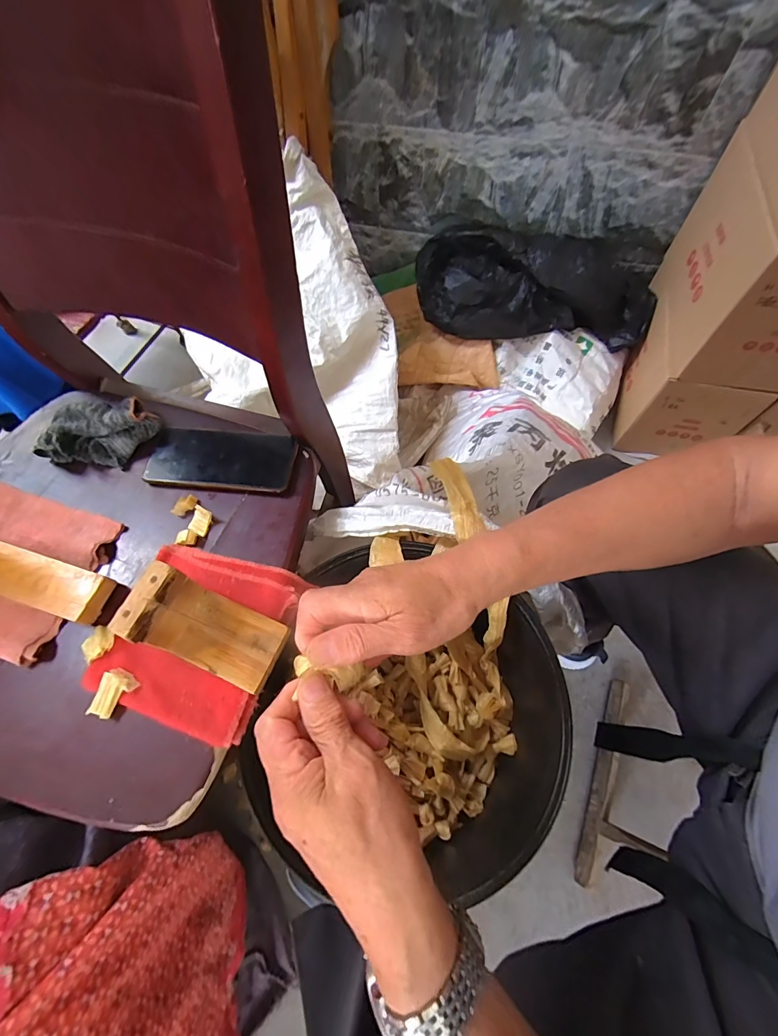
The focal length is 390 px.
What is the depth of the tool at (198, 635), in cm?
33.0
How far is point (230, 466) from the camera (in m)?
0.45
